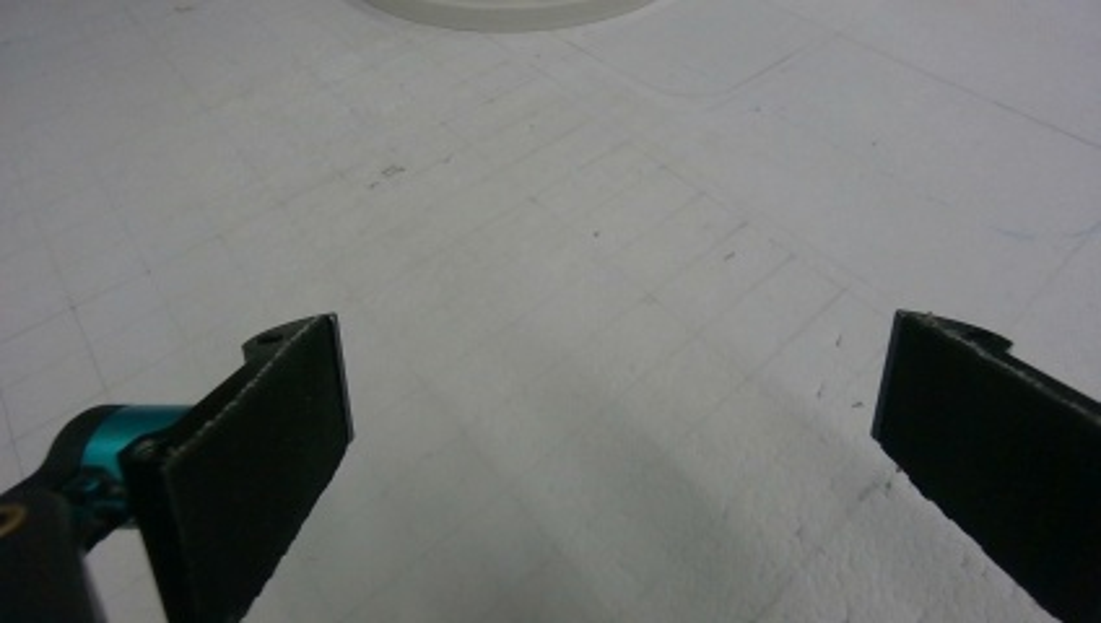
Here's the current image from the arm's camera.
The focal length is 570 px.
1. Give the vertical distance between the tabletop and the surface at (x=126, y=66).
0.0 cm
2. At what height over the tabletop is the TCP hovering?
4.4 cm
